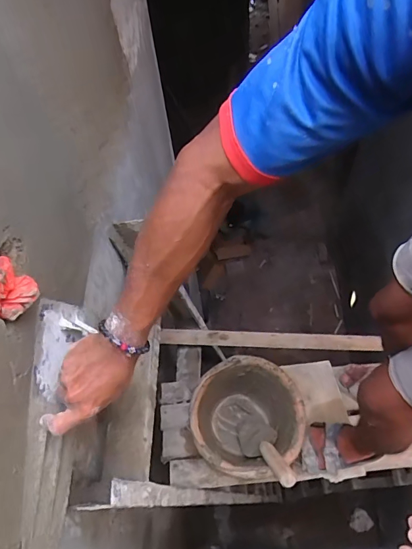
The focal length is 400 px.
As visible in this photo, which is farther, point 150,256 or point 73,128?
point 73,128

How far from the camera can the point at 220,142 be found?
0.367 m

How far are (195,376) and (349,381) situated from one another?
1.455 feet

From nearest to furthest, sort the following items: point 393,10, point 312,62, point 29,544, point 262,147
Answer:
1. point 393,10
2. point 312,62
3. point 262,147
4. point 29,544

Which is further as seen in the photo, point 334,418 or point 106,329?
point 334,418

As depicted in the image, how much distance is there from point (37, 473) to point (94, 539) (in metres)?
0.304

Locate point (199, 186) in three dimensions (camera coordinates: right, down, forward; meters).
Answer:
(-0.007, -0.085, 0.384)

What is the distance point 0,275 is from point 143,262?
5.80 inches

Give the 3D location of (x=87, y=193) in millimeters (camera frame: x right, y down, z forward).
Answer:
(-209, -143, 699)

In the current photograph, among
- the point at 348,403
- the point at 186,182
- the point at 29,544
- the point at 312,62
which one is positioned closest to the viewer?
the point at 312,62

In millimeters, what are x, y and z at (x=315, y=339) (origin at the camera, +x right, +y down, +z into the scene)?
(340, 203, 1233)

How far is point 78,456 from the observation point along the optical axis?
65.3 cm

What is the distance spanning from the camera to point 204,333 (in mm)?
1194

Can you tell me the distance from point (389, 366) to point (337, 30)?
1.636 feet

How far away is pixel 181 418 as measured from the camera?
105.6cm

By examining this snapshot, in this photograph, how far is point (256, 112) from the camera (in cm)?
32.9

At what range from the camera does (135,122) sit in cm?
107.1

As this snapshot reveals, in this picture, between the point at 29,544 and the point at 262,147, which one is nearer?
the point at 262,147

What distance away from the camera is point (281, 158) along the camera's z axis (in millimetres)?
342

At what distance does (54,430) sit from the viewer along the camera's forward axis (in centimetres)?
46.4

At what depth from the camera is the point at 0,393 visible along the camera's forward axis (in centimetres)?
41.7

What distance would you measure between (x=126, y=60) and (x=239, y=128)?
0.863 m

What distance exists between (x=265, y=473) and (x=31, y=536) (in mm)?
515
